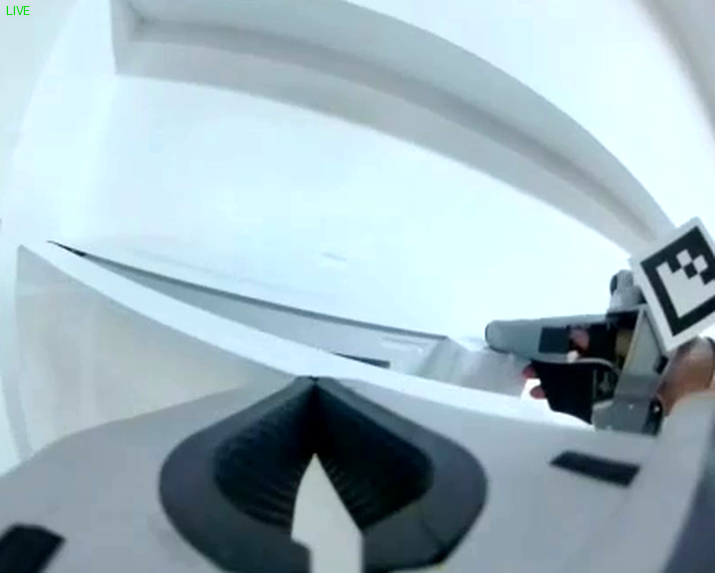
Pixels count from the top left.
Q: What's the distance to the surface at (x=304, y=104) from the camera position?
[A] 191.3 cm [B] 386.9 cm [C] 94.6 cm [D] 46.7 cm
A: D
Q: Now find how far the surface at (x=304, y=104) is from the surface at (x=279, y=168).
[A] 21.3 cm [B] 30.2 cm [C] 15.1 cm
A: C
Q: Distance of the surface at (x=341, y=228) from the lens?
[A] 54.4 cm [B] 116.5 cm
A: A
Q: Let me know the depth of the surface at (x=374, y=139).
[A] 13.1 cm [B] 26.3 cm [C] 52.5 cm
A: C
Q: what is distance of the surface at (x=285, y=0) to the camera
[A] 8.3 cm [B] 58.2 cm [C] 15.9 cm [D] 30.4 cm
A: D
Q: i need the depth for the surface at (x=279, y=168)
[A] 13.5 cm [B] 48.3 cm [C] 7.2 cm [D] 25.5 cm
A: B
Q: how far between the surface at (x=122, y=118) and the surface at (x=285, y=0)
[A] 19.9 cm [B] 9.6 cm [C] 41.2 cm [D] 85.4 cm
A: C
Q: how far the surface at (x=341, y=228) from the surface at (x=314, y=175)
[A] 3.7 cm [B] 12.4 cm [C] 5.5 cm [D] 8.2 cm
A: B
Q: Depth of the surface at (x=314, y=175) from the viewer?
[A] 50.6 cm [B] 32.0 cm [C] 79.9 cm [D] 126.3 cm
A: A
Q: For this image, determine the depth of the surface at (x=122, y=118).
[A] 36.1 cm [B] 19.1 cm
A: A
